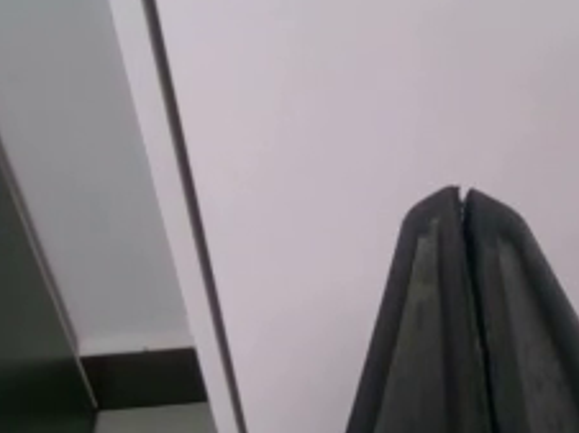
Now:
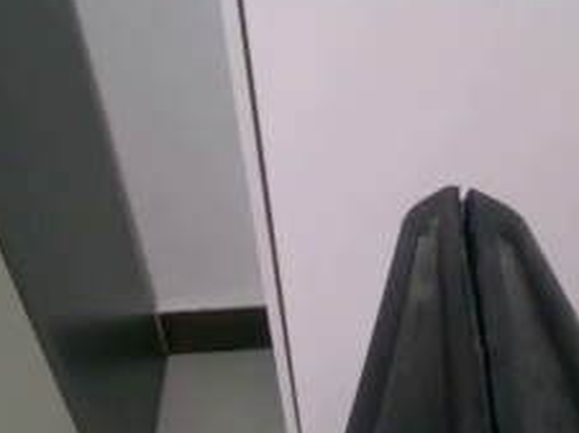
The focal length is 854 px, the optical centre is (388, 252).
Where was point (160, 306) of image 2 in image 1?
[83, 347]
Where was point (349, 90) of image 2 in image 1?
out of view
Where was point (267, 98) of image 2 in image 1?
out of view
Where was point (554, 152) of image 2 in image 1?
out of view
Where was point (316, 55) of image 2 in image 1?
out of view
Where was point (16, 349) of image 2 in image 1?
out of view
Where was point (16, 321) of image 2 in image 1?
out of view
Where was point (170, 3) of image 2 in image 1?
out of view
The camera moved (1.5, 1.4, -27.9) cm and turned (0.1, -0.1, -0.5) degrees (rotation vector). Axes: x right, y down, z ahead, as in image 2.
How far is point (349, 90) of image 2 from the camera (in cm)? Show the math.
Match in image 1: out of view, so can't triangulate
Depth by eye ~ 52.1 cm
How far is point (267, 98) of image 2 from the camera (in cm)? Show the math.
Match in image 1: out of view, so can't triangulate
Depth by eye ~ 51.8 cm
